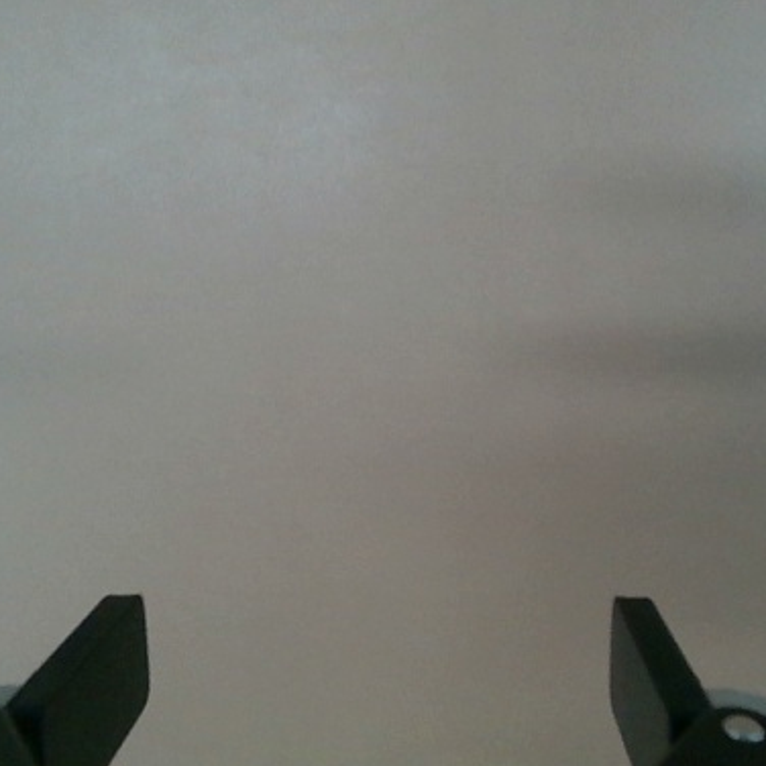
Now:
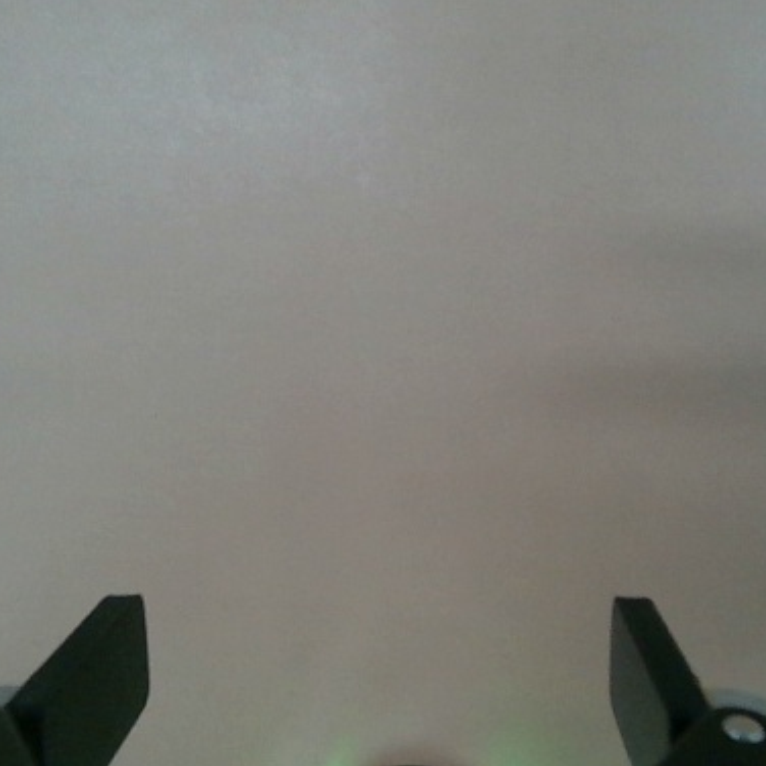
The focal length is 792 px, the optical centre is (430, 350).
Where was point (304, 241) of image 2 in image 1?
[276, 363]
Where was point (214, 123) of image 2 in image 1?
[176, 234]
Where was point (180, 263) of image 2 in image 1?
[140, 384]
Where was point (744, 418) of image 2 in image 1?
[764, 559]
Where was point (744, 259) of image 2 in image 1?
out of view
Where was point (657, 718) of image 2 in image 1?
on the gripper
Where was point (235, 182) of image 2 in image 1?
[199, 298]
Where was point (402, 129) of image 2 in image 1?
[384, 243]
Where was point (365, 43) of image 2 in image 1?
[343, 149]
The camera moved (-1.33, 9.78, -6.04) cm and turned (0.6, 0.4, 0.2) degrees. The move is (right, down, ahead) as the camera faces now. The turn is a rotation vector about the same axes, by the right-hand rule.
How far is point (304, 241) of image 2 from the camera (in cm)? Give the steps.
Match in image 1: (276, 363)
Lens distortion: small
With the camera's turn undone = (276, 363) rotated by (-0.6, -0.4, -0.2) degrees = (270, 372)
Parallax in y = 372 - 241 = 131 px
Pixels from centre = 372 - 350 = 22 px
Depth = (focal length × move down - pixels from centre × move ahead) / parallax = (792 × 9.78 - 22 × (-6.04)) / 131 = (7745.76 - (-132.88)) / 131 = 7878.64 / 131 = 60.1 cm
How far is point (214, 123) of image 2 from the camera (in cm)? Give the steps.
Match in image 1: (176, 234)
Lens distortion: small
With the camera's turn undone = (176, 234) rotated by (-0.6, -0.4, -0.2) degrees = (170, 243)
Parallax in y = 243 - 123 = 120 px
Pixels from centre = 243 - 350 = -107 px
Depth = (focal length × move down - pixels from centre × move ahead) / parallax = (792 × 9.78 - (-107) × (-6.04)) / 120 = (7745.76 - 646.28) / 120 = 7099.48 / 120 = 59.2 cm
